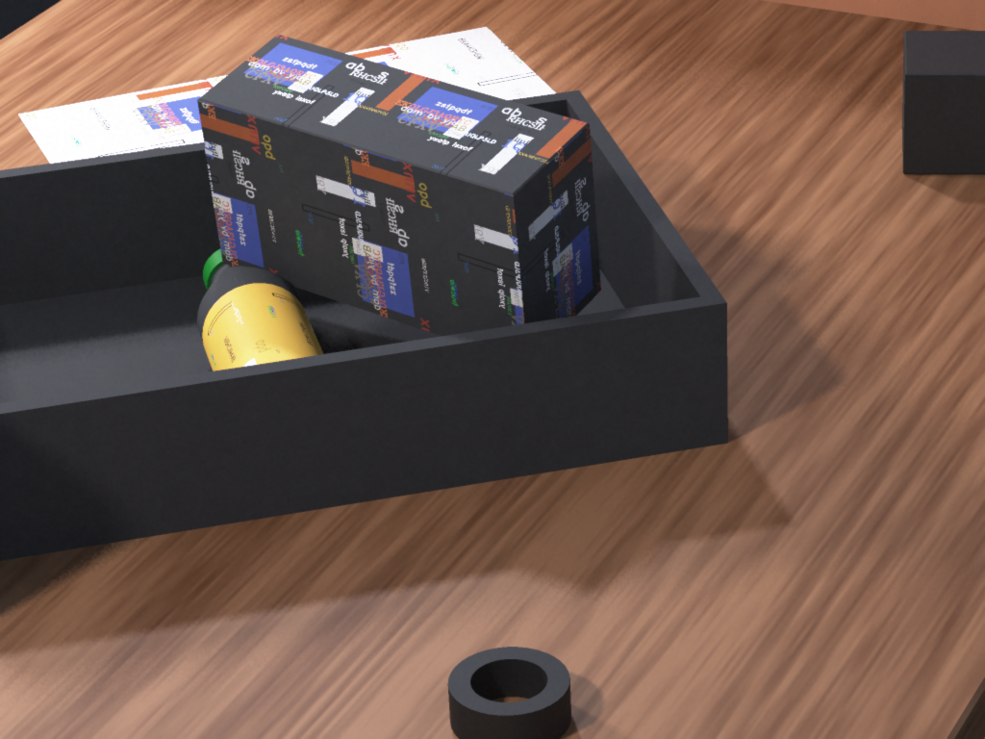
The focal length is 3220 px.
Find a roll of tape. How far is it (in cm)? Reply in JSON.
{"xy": [506, 681], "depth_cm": 134.6}
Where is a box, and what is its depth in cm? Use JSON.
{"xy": [400, 191], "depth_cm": 151.8}
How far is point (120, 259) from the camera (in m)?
1.686
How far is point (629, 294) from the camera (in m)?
1.636
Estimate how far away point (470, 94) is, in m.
1.547
